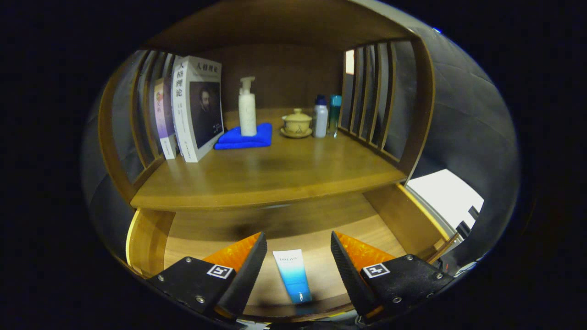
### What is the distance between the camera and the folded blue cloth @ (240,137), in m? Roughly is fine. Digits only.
0.32

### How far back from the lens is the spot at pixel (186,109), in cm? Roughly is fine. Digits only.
19

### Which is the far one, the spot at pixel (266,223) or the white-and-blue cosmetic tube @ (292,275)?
spot at pixel (266,223)

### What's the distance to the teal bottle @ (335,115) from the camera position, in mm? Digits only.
396

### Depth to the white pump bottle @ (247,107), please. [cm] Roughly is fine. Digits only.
32

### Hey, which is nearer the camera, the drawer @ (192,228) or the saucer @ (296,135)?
drawer

